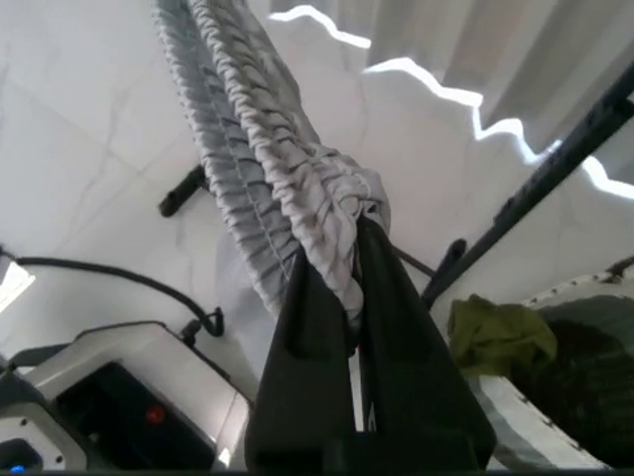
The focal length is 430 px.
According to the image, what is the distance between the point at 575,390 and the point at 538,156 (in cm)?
67.9

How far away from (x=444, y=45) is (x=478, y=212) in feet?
1.712

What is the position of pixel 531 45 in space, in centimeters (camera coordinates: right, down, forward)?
(53.9, -48.3, 108.5)

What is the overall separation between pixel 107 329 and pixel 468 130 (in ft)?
3.823

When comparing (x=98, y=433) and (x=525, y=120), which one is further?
(x=525, y=120)

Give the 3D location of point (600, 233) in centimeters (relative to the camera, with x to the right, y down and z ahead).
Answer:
(80.8, -1.3, 123.5)

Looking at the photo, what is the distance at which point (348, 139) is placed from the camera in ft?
4.384

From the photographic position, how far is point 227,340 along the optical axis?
105.5 centimetres

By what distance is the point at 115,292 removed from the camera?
110.4cm

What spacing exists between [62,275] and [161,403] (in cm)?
57.4

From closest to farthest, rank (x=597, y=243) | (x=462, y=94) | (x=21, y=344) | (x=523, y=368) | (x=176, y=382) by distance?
(x=523, y=368), (x=176, y=382), (x=21, y=344), (x=597, y=243), (x=462, y=94)

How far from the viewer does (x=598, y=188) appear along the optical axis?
129.6cm

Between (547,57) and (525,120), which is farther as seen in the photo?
(525,120)

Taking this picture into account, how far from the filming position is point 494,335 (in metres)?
0.618

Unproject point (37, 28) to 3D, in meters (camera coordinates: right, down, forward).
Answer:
(-1.011, -0.757, 1.503)

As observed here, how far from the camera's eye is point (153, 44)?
1.480 metres

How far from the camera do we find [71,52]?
1.458 metres

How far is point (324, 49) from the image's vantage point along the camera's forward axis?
1.492 metres

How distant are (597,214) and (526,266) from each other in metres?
0.295

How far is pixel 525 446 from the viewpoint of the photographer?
0.737m

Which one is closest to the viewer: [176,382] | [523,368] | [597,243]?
[523,368]

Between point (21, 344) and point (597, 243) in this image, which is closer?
point (21, 344)

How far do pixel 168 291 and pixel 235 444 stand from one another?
495mm
